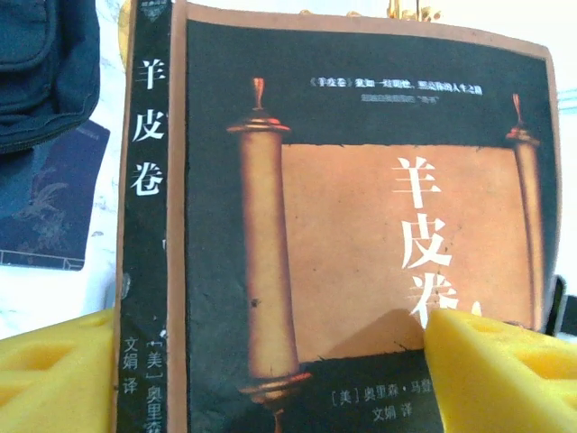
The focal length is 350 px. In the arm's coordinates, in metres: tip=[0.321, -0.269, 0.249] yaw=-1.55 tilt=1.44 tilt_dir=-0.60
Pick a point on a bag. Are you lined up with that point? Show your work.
Bag: at (49, 36)
Where the gripper would land if it went straight down: (290, 324)
Error right in the picture ≈ 0.018 m (as if seen from straight overhead; perspective puts the point's pixel left of the landing spot)
Error up in the picture ≈ 0.178 m
Picture right, in the arm's axes = (cos(yaw), sin(yaw)) = (cos(-1.55), sin(-1.55)) = (0.021, -1.000)
Picture up, in the arm's axes = (-sin(yaw), cos(yaw)) = (1.000, 0.021)
Move = error right × picture right + error up × picture up = 0.018 × (0.021, -1.000) + 0.178 × (1.000, 0.021) = (0.178, -0.014) m
Target = tip + move = (0.321, -0.269) + (0.178, -0.014) = (0.499, -0.283) m
Length of the move = √(0.178² + (-0.014)²) = 0.179 m
Lined up (within 0.02 m)? 0.179 ≥ 0.02, so no
